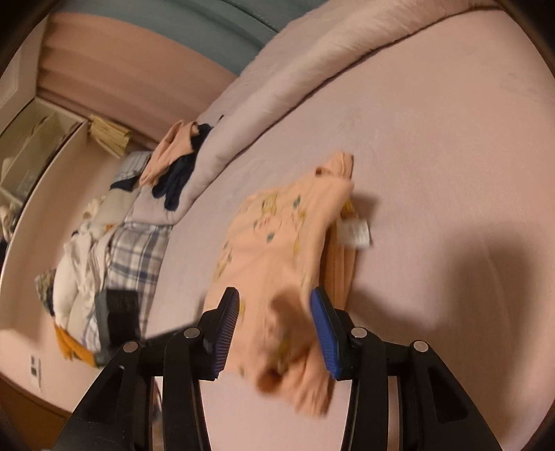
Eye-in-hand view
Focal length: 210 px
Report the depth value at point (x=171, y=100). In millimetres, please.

1047 mm

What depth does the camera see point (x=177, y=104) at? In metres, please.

1.083 m

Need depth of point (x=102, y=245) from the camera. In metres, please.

0.796 m

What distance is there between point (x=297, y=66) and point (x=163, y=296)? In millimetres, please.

721 mm

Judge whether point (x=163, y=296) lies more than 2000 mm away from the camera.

no

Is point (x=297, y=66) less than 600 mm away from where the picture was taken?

yes

